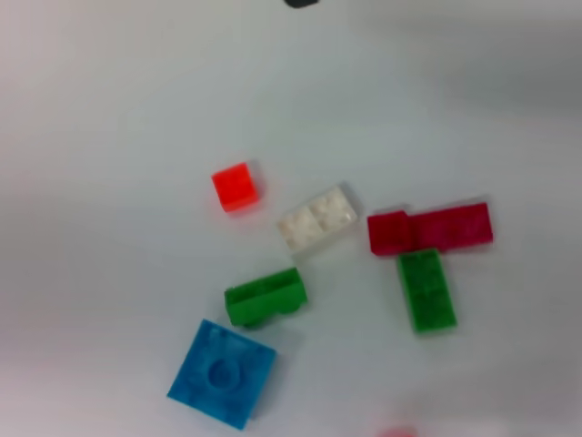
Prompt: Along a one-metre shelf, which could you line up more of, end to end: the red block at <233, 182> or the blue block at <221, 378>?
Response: the red block

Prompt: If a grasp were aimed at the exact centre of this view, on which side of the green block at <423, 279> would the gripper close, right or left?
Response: left

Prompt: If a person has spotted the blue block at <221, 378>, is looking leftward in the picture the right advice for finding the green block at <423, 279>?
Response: no

